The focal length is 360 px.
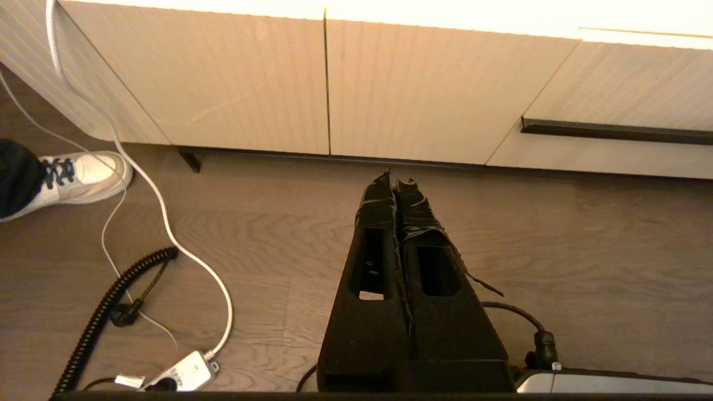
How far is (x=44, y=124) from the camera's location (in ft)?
2.776

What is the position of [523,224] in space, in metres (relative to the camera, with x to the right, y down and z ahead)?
(0.371, 0.040, 0.800)

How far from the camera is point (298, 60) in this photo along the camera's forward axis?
46.8cm

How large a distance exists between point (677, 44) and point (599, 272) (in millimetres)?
496

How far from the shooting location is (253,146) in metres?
0.678

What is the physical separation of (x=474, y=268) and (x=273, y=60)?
555 millimetres

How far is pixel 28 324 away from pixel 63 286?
8.1 centimetres

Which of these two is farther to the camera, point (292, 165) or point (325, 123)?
point (292, 165)

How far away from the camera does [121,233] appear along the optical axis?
755 mm

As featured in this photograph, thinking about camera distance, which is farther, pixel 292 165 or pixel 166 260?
pixel 292 165

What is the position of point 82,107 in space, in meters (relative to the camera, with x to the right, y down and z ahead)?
(-0.443, -0.161, 0.582)

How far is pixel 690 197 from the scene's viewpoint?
84.7cm

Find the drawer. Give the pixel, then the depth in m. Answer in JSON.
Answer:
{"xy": [629, 94], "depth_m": 0.502}

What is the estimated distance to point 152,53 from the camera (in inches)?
18.28

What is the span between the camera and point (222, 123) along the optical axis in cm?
60.8

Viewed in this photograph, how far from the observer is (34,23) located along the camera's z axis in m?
0.431

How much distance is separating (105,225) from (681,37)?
1.003 metres

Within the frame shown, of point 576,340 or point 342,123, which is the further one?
point 576,340
